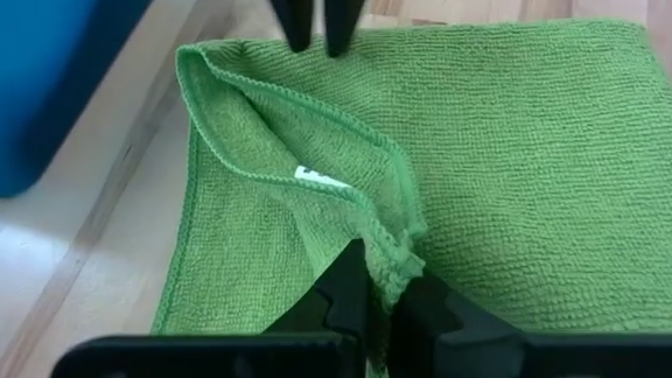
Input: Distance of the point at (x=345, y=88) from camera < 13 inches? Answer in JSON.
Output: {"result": true}
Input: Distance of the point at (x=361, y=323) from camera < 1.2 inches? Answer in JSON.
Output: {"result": false}
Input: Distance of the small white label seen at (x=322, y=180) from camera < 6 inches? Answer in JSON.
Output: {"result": true}
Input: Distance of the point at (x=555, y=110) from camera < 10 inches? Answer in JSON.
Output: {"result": true}
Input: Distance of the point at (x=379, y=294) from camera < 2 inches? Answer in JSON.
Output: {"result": false}
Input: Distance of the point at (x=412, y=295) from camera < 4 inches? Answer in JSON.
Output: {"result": true}
